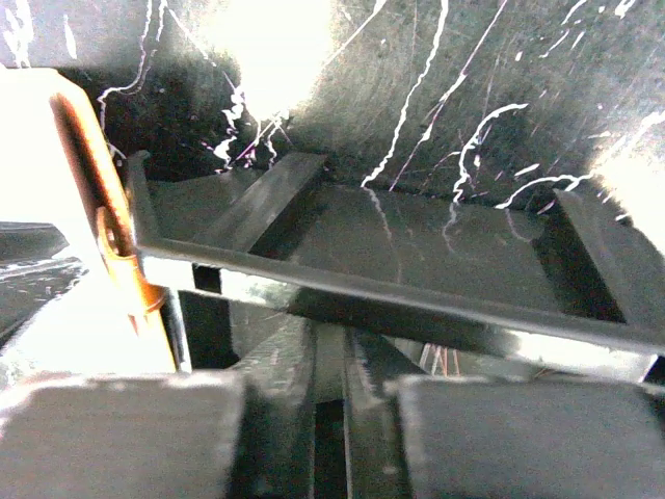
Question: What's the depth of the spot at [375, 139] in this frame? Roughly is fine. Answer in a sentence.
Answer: The spot at [375, 139] lies at roughly 14 cm from the camera.

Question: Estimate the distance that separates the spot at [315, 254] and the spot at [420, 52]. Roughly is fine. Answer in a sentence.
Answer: The straight-line distance between the spot at [315, 254] and the spot at [420, 52] is 7 cm.

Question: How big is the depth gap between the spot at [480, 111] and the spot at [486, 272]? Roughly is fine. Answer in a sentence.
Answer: Measured from the camera, the spot at [480, 111] sits behind the spot at [486, 272] by 3 cm.

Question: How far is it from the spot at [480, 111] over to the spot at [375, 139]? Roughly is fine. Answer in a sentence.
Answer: The straight-line distance between the spot at [480, 111] and the spot at [375, 139] is 4 cm.

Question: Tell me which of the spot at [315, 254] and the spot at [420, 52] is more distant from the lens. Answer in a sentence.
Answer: Comparing the spot at [420, 52] and the spot at [315, 254], the more distant object is the spot at [420, 52].

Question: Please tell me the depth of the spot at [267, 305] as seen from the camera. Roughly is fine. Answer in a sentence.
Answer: From the lens, the spot at [267, 305] is about 8 cm away.

